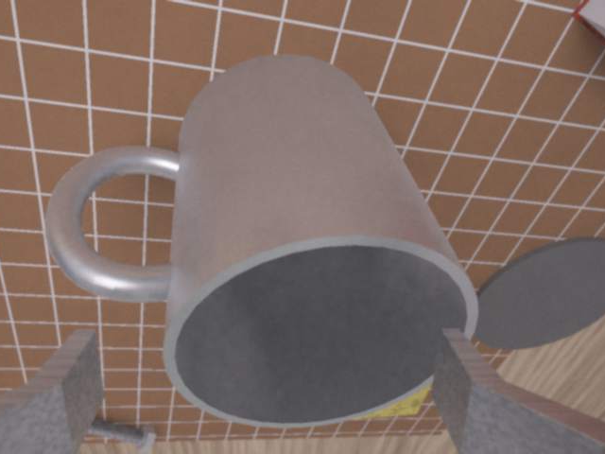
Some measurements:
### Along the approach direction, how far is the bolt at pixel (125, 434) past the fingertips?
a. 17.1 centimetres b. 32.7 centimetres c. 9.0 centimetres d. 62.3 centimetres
a

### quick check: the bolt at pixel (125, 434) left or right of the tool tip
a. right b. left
b

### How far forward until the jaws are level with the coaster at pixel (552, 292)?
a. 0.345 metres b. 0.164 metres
b

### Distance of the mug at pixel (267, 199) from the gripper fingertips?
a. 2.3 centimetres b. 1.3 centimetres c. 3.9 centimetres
c

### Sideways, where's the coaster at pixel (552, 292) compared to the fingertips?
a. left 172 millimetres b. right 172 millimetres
b

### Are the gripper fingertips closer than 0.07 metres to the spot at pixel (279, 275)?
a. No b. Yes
a

